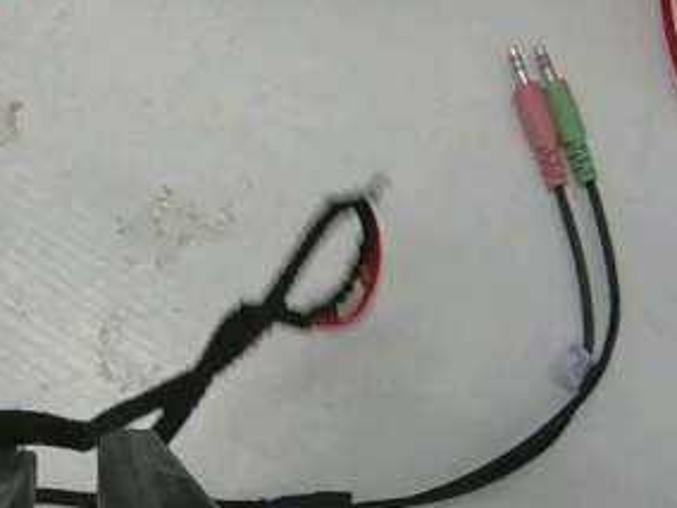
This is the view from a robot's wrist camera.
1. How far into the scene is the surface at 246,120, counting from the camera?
349 millimeters.
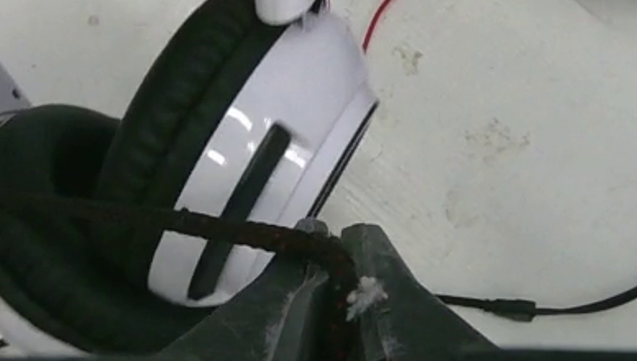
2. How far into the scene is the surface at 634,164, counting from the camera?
412 millimeters.
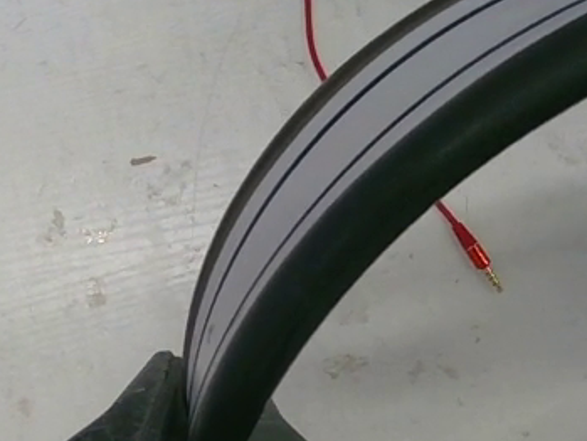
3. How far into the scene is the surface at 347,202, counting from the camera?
81 millimeters.
